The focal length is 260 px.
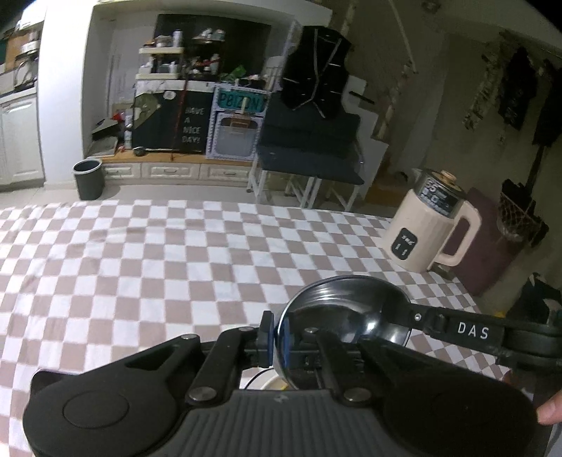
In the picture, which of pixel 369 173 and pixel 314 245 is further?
pixel 369 173

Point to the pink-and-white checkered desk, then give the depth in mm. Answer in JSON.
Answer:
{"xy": [158, 252], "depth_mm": 418}

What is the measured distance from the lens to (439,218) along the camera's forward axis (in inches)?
18.58

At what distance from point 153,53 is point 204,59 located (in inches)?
15.78

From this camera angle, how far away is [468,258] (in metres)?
1.864

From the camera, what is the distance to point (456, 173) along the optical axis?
216.8cm

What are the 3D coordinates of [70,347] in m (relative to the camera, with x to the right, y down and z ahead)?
(-0.277, 0.121, 0.248)

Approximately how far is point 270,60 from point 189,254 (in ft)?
6.635

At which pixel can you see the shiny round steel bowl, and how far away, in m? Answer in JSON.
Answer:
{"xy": [346, 309], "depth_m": 0.201}

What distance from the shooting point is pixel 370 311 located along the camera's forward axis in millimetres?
204

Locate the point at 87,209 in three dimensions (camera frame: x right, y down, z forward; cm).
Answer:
(-41.0, -9.9, 44.3)

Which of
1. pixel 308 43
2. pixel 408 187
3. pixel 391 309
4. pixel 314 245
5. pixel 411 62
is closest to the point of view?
pixel 391 309

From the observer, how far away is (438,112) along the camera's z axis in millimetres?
2252

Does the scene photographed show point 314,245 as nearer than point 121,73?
Yes

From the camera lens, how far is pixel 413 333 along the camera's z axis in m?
0.419

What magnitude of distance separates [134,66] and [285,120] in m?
1.428

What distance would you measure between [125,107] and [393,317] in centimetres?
252.3

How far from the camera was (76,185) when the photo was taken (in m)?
1.601

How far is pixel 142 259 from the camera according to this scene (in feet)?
1.305
